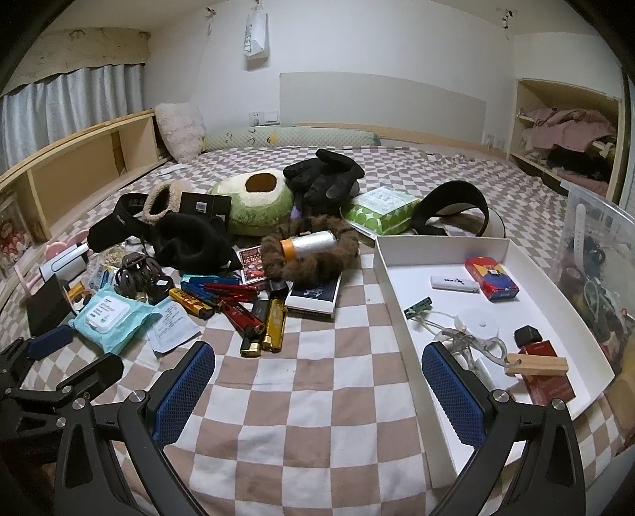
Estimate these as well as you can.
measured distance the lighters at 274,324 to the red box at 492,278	12.2 in
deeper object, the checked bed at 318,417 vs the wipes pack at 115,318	the wipes pack
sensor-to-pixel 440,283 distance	12.2 in
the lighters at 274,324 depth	10.5 in
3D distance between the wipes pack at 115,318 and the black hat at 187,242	6.8 in
